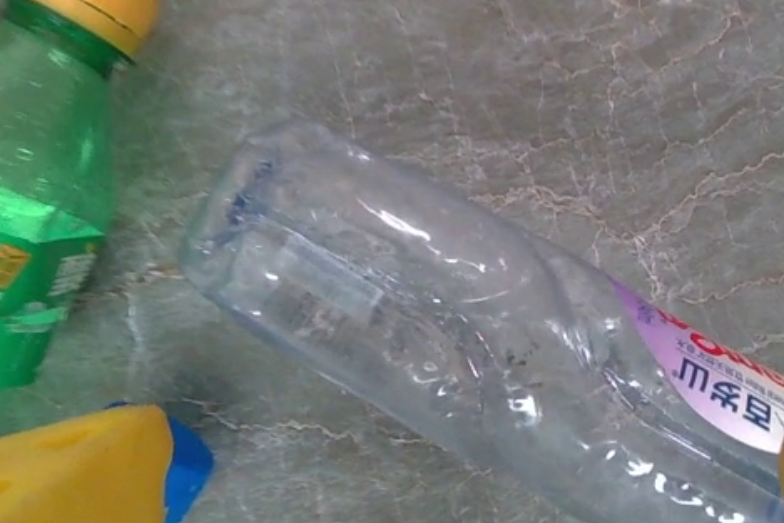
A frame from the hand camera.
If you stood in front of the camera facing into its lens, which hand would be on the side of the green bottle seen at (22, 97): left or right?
Right.
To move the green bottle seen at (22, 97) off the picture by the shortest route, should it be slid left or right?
Left.
